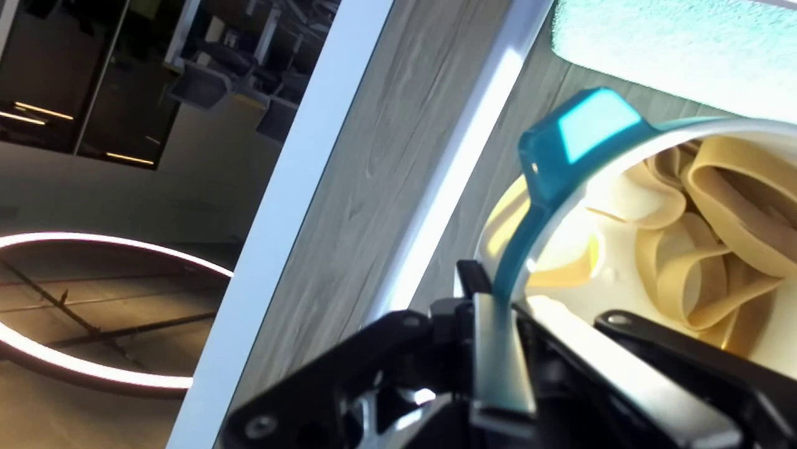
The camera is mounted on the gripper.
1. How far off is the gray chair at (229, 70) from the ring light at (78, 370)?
My estimate is 238 centimetres.
